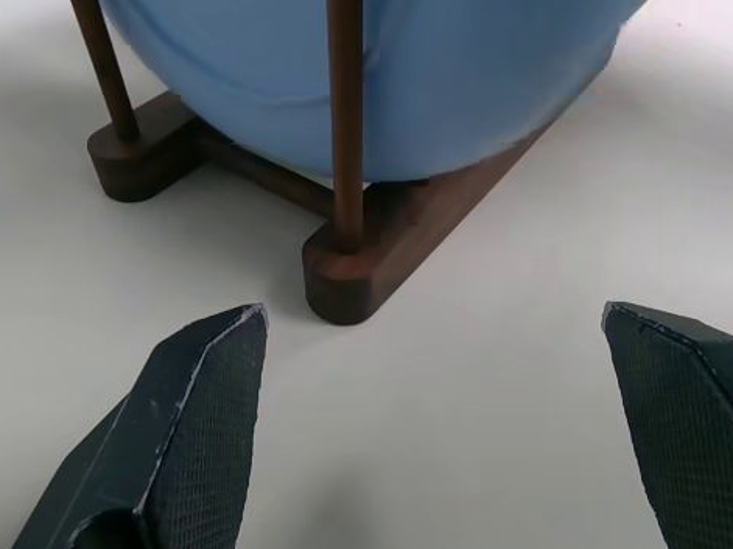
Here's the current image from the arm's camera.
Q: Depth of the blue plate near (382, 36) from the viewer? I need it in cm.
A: roughly 13.4 centimeters
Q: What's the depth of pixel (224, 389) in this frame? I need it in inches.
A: roughly 3.2 inches
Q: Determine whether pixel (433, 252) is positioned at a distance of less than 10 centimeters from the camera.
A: nope
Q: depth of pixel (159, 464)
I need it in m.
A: roughly 0.062 meters
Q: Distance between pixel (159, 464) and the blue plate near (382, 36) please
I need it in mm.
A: roughly 105 millimeters
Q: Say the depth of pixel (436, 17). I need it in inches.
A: roughly 5.0 inches
